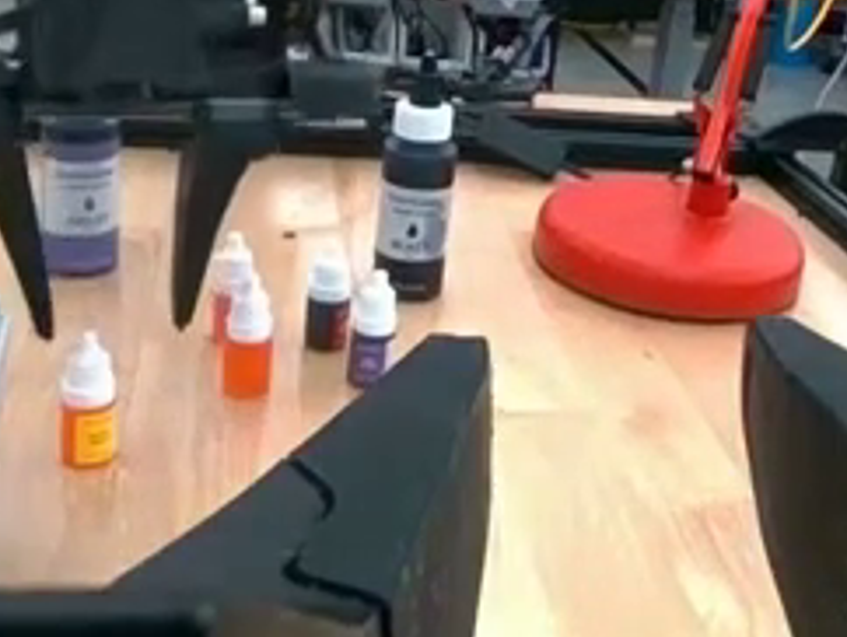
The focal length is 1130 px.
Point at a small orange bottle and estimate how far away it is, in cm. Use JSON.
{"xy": [250, 306], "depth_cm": 44.5}
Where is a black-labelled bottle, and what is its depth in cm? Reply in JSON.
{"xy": [421, 148], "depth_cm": 52.4}
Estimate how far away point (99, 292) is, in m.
0.52
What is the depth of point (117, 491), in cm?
37.8
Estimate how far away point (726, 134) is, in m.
0.59
